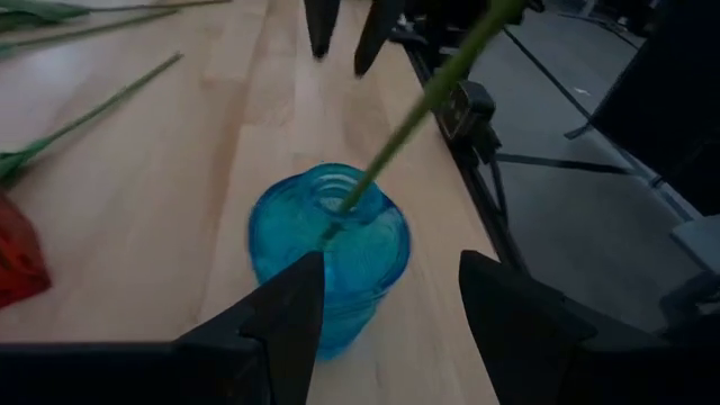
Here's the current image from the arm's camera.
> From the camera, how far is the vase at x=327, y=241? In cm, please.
13.8 cm.
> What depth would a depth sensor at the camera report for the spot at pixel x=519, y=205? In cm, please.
163.5 cm.
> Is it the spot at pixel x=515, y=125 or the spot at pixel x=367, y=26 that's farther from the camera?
The spot at pixel x=515, y=125.
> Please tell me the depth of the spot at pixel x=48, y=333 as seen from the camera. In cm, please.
17.8 cm.
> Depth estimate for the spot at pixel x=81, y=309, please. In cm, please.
18.8 cm.
